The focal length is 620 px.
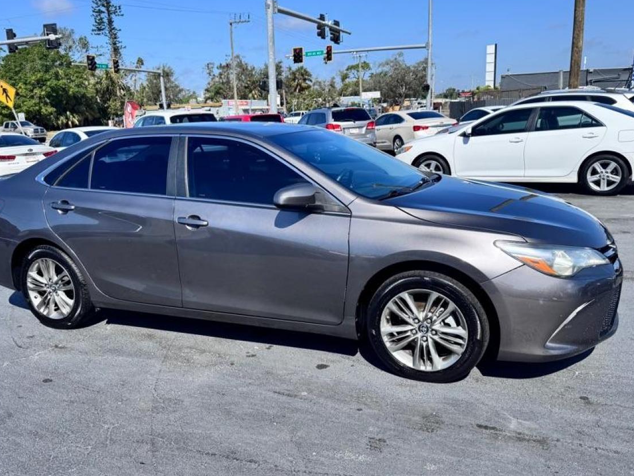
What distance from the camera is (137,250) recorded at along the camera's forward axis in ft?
15.3

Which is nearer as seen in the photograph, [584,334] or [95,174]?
[584,334]

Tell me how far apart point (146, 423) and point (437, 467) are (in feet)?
5.64

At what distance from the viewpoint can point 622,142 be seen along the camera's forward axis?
10.5 metres

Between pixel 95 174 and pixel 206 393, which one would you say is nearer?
pixel 206 393

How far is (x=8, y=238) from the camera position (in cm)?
521

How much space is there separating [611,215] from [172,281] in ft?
23.9

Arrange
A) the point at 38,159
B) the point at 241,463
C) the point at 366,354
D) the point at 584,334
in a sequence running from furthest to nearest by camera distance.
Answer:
the point at 38,159 → the point at 366,354 → the point at 584,334 → the point at 241,463

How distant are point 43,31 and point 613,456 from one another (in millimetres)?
29670

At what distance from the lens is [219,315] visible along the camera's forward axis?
4.51 meters

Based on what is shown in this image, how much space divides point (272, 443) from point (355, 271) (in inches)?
47.6

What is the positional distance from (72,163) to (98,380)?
6.26 ft

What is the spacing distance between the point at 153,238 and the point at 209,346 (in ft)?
3.14

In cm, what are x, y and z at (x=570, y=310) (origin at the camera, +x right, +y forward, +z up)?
(150, 370, -43)

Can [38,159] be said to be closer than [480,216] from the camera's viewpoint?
No

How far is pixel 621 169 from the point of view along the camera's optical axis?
422 inches

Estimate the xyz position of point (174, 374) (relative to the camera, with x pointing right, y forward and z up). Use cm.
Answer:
(-101, 432, -97)

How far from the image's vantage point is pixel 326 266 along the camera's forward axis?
4063 mm

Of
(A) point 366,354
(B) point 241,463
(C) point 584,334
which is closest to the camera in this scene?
(B) point 241,463

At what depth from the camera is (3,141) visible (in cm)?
1448

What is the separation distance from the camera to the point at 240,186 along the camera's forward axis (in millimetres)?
4443

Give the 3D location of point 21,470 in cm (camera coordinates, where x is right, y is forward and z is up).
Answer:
(-157, 319, -124)

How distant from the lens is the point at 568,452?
3.26m
